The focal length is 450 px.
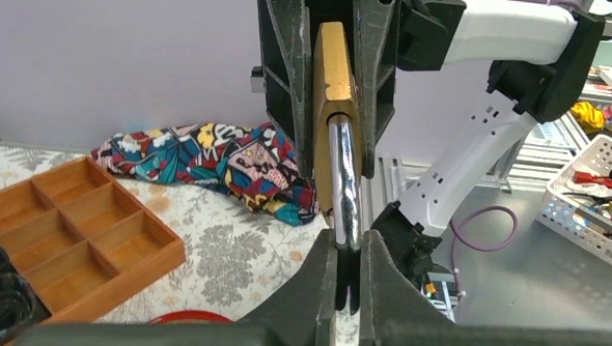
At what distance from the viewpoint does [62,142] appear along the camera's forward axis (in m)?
0.929

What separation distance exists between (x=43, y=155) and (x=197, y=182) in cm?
28.4

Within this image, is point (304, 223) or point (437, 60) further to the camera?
point (304, 223)

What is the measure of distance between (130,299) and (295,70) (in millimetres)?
550

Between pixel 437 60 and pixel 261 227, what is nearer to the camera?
pixel 437 60

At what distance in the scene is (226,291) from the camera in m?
0.652

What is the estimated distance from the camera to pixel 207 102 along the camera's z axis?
0.860 metres

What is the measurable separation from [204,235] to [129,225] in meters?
0.111

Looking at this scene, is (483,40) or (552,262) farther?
(552,262)

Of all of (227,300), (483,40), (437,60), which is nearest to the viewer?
(437,60)

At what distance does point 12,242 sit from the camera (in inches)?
25.92

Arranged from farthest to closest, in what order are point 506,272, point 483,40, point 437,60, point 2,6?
point 2,6
point 506,272
point 483,40
point 437,60

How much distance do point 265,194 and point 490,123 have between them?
375 mm

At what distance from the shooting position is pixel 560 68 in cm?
44.3

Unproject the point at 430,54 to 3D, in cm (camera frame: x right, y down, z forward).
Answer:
(9.5, -9.0, 33.1)

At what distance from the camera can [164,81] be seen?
2.749 feet

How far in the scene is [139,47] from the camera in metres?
0.799

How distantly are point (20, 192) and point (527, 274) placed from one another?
813mm

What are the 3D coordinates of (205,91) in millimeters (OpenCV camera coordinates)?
(-180, -149, 847)

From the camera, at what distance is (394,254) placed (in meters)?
0.573

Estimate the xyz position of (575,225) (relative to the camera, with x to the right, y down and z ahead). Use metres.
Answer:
(0.484, 0.094, 0.748)

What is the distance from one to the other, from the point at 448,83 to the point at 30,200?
71.9 cm

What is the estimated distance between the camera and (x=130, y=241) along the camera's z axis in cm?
69.8
